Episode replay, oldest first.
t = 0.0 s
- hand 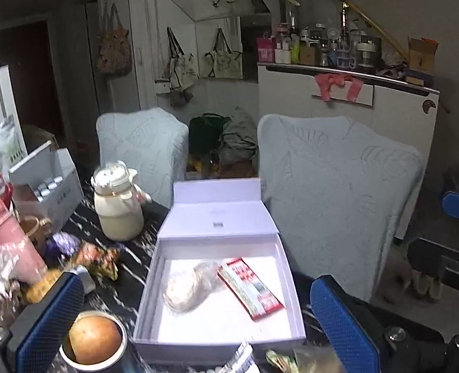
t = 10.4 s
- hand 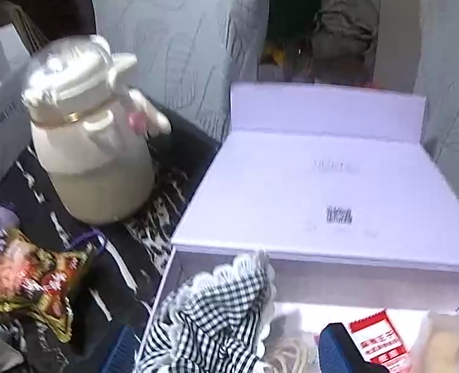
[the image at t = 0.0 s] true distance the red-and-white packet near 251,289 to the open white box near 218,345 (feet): 0.5
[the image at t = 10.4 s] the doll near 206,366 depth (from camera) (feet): 0.5
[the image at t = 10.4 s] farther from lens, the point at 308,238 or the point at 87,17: point at 87,17
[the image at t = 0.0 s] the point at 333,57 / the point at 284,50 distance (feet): 1.1
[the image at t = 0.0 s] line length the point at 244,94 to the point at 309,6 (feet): 3.1
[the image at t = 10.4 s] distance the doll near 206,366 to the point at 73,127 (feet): 0.6
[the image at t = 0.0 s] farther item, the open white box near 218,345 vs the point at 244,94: point at 244,94
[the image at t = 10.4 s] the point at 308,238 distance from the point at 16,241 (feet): 0.8
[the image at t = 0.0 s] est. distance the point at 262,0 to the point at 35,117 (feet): 10.3
